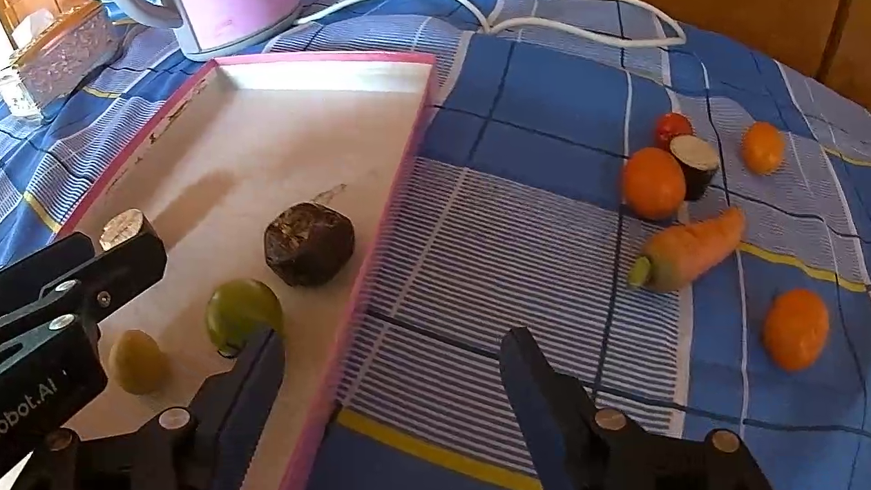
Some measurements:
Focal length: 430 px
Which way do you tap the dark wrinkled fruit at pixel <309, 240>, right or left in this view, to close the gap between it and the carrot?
right
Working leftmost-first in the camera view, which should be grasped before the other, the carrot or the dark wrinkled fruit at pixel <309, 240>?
the dark wrinkled fruit
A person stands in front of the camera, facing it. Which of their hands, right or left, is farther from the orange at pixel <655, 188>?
right
